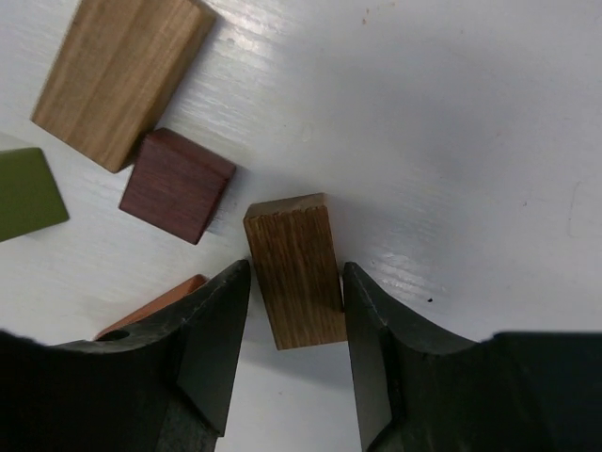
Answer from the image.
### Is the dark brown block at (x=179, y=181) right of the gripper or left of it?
left

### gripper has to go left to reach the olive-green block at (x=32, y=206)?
yes

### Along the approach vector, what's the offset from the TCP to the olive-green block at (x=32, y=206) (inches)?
0.4 inches

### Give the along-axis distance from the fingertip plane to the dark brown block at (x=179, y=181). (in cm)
0.8 centimeters

